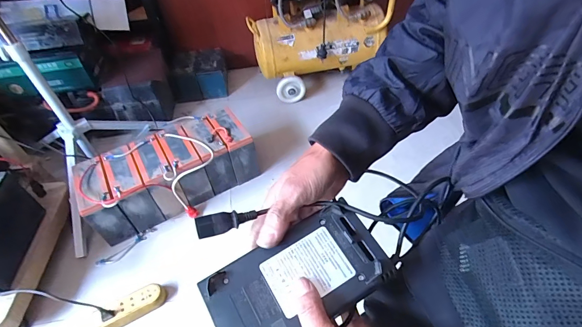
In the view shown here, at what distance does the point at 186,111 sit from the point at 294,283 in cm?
112.8

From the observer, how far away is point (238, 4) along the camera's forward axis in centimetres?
136.0

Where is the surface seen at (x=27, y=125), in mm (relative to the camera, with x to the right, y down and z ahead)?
(-807, -116, 1034)

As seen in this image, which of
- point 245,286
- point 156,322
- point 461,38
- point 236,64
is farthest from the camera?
point 236,64

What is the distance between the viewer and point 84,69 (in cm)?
104.8

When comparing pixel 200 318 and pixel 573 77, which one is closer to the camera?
pixel 573 77

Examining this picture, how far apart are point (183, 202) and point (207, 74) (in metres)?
0.56

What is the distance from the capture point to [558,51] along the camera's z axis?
0.598 feet

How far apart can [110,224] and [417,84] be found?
0.81m

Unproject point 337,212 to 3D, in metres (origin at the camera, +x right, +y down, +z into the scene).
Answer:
(0.050, 0.053, 0.352)

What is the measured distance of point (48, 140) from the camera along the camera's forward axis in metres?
1.07

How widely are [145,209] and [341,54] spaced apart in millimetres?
860

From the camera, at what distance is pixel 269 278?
325 mm

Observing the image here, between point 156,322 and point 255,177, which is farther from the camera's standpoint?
point 255,177

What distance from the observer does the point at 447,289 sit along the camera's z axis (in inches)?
12.20

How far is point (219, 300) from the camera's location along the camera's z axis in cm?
31.6

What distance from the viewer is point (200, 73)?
4.122ft

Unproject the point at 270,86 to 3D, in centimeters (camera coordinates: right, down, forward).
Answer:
(-8.3, -31.3, 136.1)

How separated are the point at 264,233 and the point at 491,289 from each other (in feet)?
0.67

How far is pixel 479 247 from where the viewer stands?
281mm

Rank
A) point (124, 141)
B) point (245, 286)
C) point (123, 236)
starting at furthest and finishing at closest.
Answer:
point (124, 141) > point (123, 236) > point (245, 286)

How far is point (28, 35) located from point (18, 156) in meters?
0.34
